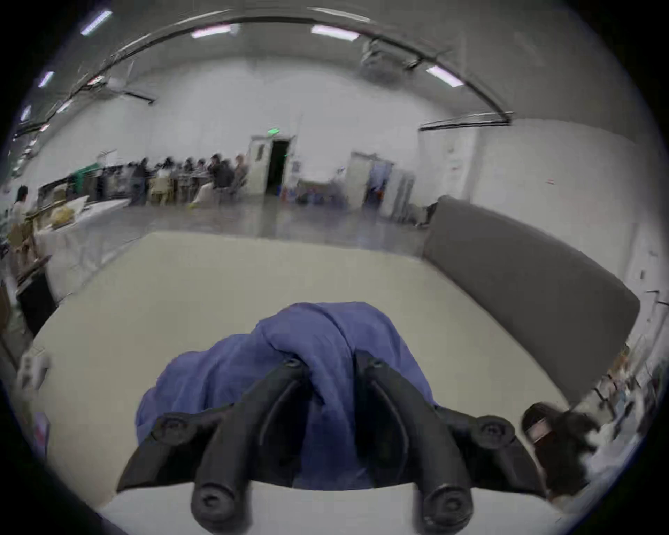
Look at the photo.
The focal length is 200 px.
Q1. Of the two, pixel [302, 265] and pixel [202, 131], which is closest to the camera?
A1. Pixel [302, 265].

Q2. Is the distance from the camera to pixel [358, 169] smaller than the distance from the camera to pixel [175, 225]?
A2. No.

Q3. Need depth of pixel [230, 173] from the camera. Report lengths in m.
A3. 4.11 metres.

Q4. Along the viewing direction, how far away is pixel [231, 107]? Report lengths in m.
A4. 4.61 metres.

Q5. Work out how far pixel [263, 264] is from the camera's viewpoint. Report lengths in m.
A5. 0.92 metres.

